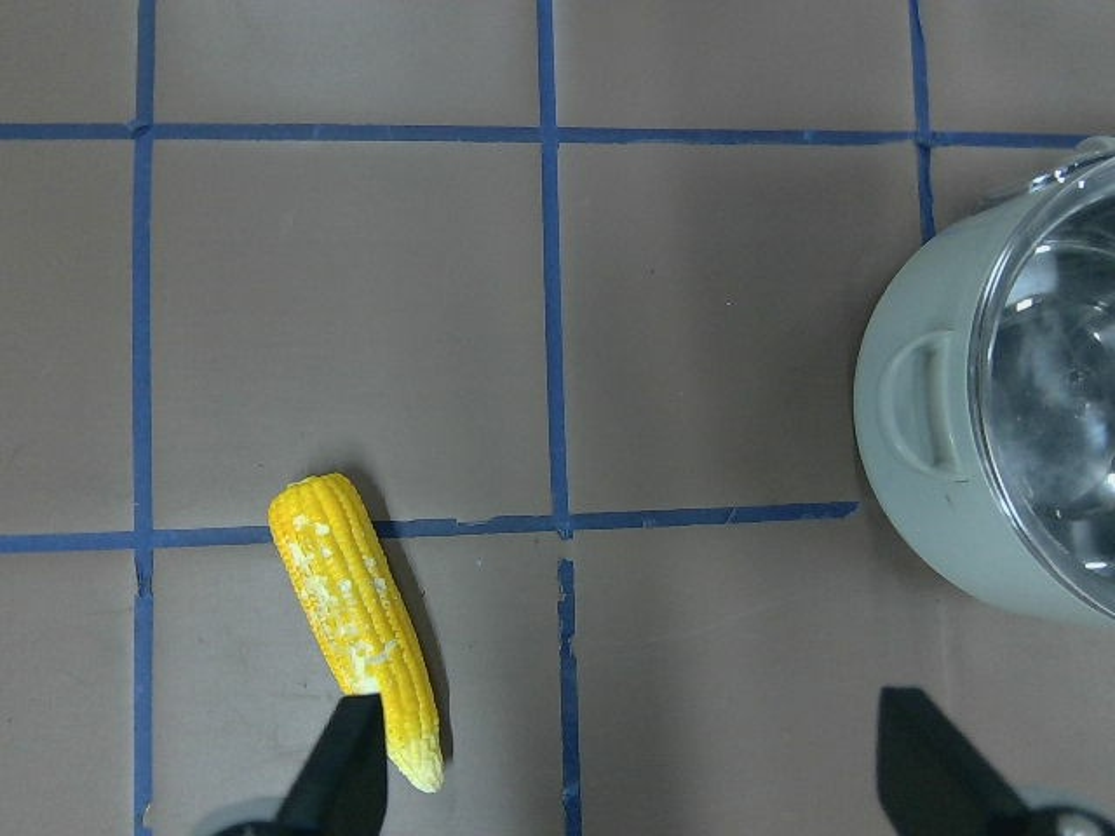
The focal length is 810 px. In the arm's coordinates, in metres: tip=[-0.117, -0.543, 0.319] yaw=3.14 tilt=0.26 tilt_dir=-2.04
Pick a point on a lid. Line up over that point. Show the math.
Lid: pixel (1042, 340)
Where the gripper would land: (525, 581)
Gap right in the image ≈ 0.307 m
Gap up in the image ≈ 0.135 m
Image right, in the arm's axes = (cos(yaw), sin(yaw)) = (cos(3.14), sin(3.14)) = (-1.000, 0.002)
Image up, in the arm's axes = (-sin(yaw), cos(yaw)) = (-0.002, -1.000)
Move = gap right * image right + gap up * image up = 0.307 * (-1.000, 0.002) + 0.135 * (-0.002, -1.000) = (-0.307, -0.134) m
Target = tip + move = (-0.117, -0.543) + (-0.307, -0.134) = (-0.424, -0.677) m
Distance to move = sqrt((-0.307)^2 + (-0.134)^2) = 0.335 m
Lined up before moving (within 0.02 m)? 0.335 >= 0.02, so no
